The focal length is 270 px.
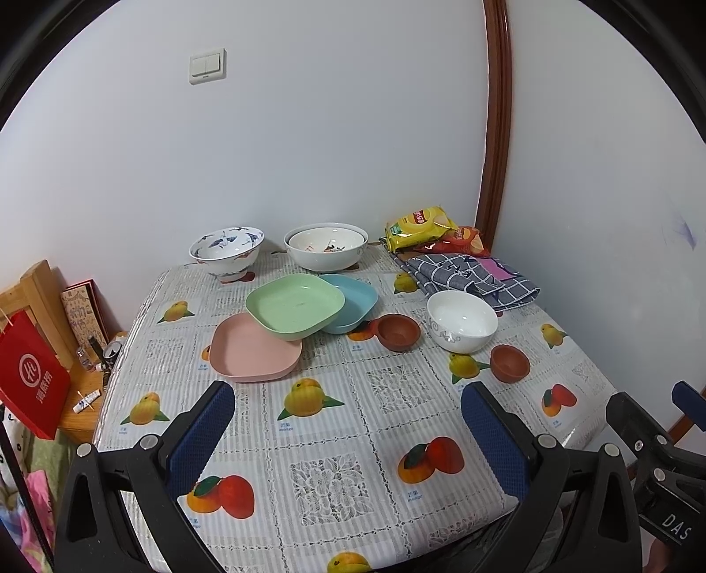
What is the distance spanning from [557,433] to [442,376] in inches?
8.19

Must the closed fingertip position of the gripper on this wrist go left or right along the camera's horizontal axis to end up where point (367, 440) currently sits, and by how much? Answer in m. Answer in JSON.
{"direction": "right", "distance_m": 0.022}

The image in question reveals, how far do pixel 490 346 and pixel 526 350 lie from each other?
0.256ft

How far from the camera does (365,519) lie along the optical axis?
215 mm

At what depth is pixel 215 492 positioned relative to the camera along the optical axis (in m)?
0.224

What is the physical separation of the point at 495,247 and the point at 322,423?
79.5 centimetres

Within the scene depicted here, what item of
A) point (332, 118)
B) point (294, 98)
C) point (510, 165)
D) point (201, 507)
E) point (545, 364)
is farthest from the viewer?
point (510, 165)

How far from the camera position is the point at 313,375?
37.4 cm

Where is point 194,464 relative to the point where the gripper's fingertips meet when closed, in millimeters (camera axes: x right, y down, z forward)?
(-52, 18, -61)

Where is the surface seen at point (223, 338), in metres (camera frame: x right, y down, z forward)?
(-0.204, 0.052, 0.409)

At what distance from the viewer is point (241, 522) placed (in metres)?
0.200

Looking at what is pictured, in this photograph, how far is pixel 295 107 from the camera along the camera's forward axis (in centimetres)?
51.1

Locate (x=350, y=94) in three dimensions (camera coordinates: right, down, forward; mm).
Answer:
(4, -526, 519)

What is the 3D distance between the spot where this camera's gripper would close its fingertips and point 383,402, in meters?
0.232

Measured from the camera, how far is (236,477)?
9.59 inches

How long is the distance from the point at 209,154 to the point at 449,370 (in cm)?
68.8

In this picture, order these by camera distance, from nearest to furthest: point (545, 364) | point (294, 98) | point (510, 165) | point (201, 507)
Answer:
point (201, 507) < point (545, 364) < point (294, 98) < point (510, 165)

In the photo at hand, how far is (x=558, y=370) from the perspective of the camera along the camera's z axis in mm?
370

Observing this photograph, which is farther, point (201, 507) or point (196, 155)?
point (196, 155)

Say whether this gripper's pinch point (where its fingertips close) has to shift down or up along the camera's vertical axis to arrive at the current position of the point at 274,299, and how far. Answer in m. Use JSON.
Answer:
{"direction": "up", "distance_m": 0.047}

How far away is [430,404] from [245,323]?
318 mm

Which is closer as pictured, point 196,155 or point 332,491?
point 332,491

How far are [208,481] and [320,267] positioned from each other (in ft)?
1.488

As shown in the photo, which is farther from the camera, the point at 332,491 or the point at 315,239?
the point at 315,239

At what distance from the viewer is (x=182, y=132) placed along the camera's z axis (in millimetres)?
461

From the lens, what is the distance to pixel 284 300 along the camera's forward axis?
457 millimetres

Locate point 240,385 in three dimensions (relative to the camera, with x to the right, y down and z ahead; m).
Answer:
(-0.153, 0.111, 0.352)
